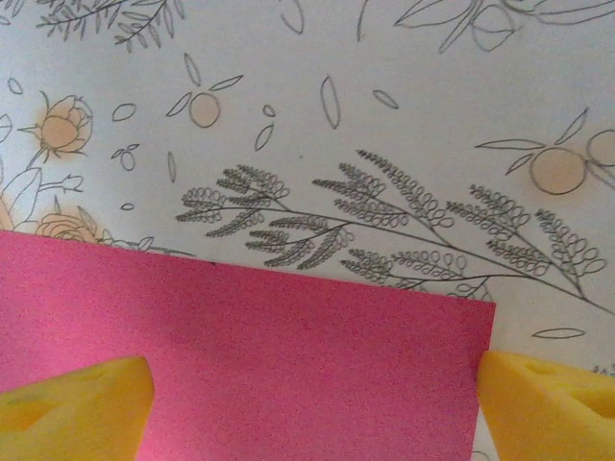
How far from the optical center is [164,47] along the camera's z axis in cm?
10.3

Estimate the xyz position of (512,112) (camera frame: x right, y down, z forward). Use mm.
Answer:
(47, -27, 86)

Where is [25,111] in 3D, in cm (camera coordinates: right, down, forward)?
(-8.9, -3.7, 11.6)

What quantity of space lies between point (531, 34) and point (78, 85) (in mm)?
122

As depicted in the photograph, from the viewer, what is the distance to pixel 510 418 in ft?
0.263

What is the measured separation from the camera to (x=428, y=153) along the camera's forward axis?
9.1cm

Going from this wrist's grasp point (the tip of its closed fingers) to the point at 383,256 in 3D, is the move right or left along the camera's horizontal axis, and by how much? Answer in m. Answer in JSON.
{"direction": "right", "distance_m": 0.018}

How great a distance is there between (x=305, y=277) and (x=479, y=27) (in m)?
0.074

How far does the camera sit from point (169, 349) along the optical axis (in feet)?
0.374

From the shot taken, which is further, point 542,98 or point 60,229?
point 60,229

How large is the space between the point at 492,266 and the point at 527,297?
0.036ft

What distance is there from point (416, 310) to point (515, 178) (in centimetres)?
4.0

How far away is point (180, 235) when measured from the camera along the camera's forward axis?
0.109m

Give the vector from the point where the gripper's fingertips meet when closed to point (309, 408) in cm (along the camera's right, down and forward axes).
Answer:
(-0.1, 1.5, 1.3)

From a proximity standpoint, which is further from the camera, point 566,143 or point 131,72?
point 131,72

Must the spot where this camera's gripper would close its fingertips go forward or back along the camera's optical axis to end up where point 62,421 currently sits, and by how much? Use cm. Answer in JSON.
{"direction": "back", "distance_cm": 3.1}

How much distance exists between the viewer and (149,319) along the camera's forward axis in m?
0.114

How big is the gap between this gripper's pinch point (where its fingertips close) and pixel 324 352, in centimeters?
1.0

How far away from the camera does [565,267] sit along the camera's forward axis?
8.7 centimetres

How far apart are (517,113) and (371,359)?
71mm

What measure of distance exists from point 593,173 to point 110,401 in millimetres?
116

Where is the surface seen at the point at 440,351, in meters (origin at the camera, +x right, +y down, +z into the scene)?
(0.033, 0.031, 0.096)

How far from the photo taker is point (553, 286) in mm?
88

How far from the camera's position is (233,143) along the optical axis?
4.01 inches
